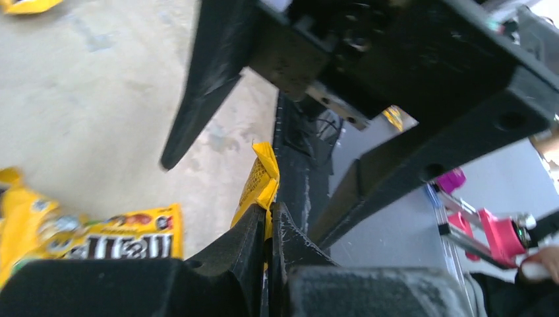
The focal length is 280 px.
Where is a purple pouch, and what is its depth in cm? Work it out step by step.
Location: (451, 181)
Endpoints: (440, 187), (463, 174)
Apparent span = √((463 − 440)² + (187 − 174)²) = 26 px
Actual span ≈ 6.3 cm
Distance from the camera = focal length × actual span ÷ apparent span = 280 × 6.3 ÷ 26 = 67.8 cm
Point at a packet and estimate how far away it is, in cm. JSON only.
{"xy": [43, 234], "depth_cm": 19.2}
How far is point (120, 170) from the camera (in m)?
0.271
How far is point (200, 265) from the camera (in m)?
0.069
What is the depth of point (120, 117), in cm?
29.1
